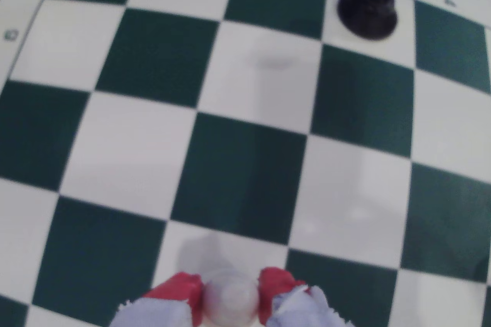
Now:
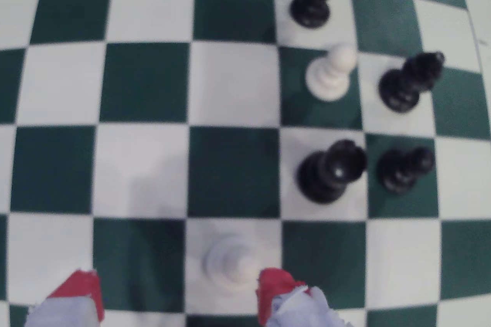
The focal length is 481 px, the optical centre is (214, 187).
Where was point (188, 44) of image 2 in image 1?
[397, 271]
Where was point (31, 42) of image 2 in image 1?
[175, 213]
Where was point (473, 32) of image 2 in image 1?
out of view
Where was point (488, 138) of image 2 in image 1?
out of view
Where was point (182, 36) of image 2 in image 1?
[391, 257]
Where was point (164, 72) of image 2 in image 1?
[362, 308]
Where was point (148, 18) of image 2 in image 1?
[351, 219]
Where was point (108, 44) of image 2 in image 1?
[293, 250]
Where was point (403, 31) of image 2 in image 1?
out of view
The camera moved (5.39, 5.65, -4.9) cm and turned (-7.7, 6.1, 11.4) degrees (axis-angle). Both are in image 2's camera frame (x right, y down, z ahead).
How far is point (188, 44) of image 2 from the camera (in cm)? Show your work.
Match in image 1: (397, 271)
Lens distortion: too large to triangulate
Estimated depth ≈ 19.1 cm
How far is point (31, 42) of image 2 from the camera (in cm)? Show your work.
Match in image 1: (175, 213)
Lens distortion: too large to triangulate
Estimated depth ≈ 18.8 cm
